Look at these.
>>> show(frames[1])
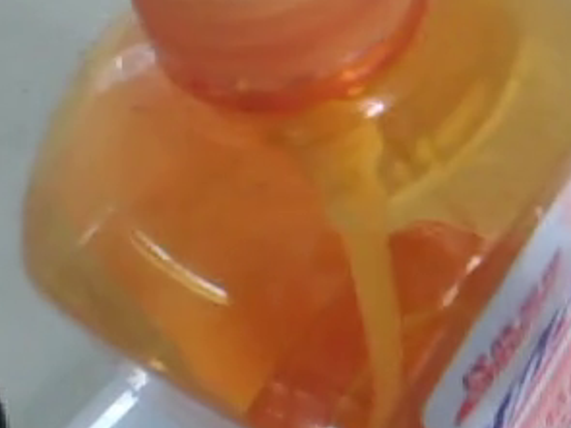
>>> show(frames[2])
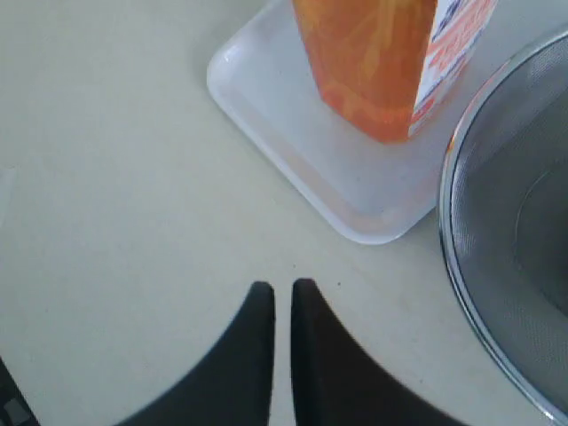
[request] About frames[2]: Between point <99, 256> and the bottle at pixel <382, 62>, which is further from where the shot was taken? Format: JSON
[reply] {"answer": "point <99, 256>"}
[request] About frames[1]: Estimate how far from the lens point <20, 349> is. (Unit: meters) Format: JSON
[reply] {"answer_m": 0.368}
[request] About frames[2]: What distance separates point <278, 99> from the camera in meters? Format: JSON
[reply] {"answer_m": 0.322}
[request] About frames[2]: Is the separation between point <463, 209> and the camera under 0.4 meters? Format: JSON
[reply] {"answer": true}
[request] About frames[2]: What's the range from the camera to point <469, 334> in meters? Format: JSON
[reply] {"answer_m": 0.263}
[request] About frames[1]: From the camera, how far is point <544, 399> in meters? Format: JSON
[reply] {"answer_m": 0.181}
